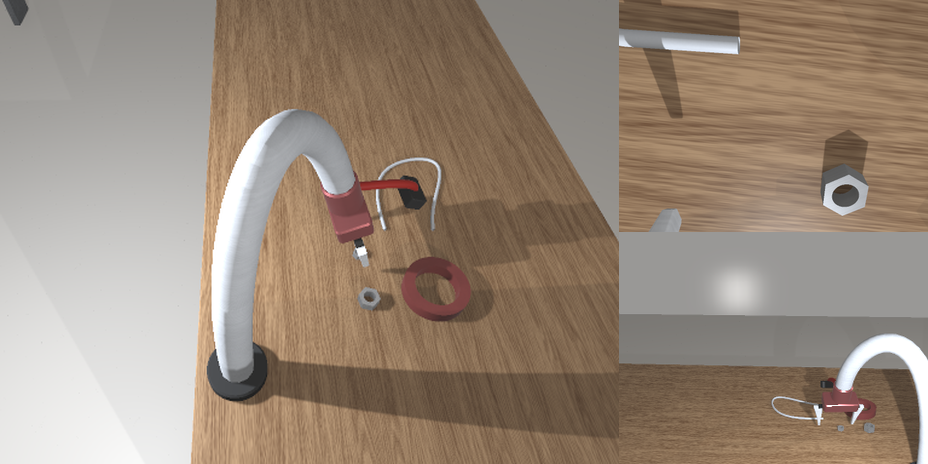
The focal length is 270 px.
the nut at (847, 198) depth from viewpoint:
128 millimetres
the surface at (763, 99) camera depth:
119 millimetres
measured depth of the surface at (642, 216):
141 millimetres
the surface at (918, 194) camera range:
132 millimetres
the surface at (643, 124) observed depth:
124 millimetres
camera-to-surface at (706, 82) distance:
117 millimetres
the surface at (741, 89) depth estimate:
118 millimetres
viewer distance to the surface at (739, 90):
118 millimetres
